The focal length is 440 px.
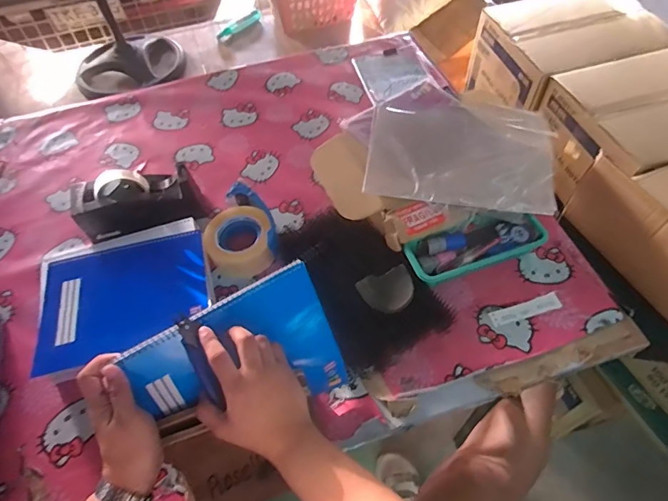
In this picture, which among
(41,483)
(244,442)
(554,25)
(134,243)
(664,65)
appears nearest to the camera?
(244,442)

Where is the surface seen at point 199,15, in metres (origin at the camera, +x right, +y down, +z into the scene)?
(-0.580, -1.014, 1.908)

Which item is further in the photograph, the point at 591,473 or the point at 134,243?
the point at 591,473

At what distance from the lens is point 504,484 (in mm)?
680

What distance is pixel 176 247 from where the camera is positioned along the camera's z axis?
71.1 cm

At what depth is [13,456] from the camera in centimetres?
59.0

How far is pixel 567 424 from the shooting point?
1.025 meters

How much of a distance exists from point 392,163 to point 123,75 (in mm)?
1367

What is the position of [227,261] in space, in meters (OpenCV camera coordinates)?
(-0.174, 0.018, 0.722)

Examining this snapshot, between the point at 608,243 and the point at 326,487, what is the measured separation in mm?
637

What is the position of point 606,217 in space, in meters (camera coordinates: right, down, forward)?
(0.468, -0.057, 0.760)

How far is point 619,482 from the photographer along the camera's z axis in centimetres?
104.9

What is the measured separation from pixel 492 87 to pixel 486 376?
94.9cm

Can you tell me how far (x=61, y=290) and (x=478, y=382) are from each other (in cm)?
63.7

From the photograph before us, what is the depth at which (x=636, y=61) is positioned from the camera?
107.7 centimetres

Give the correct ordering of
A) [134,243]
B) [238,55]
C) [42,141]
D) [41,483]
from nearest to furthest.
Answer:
[41,483]
[134,243]
[42,141]
[238,55]

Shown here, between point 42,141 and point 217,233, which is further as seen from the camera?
point 42,141

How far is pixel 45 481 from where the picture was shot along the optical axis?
57.3 cm

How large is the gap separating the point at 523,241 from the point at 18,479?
0.791 metres

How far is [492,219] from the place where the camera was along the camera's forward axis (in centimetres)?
73.3

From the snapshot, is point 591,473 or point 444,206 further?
point 591,473

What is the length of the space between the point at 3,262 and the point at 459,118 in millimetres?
844

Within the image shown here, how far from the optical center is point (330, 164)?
0.773m
